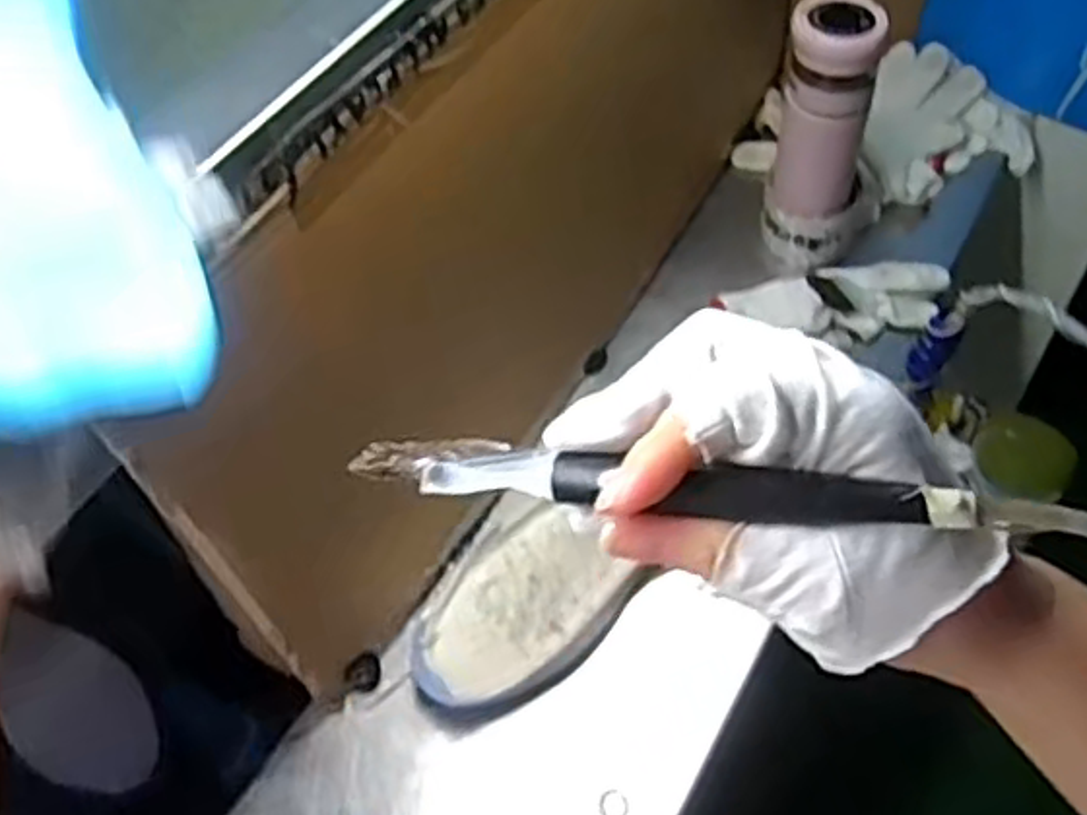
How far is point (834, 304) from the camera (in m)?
0.85
